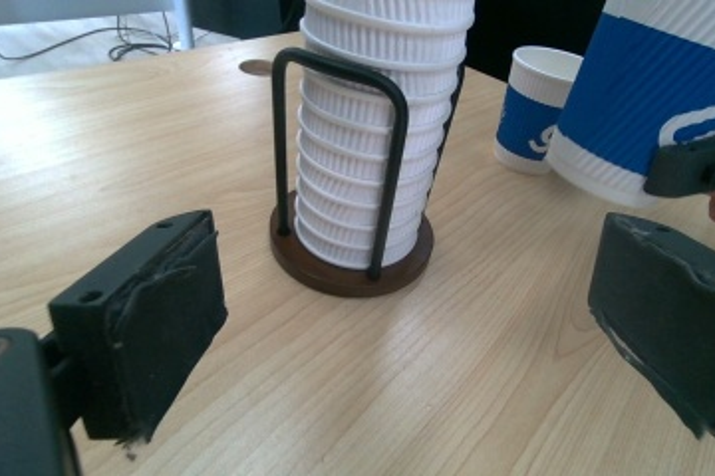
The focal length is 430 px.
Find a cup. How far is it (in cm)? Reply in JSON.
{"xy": [529, 121], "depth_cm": 36.0}
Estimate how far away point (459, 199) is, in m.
0.349
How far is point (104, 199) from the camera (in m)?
0.286
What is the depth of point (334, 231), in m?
0.242
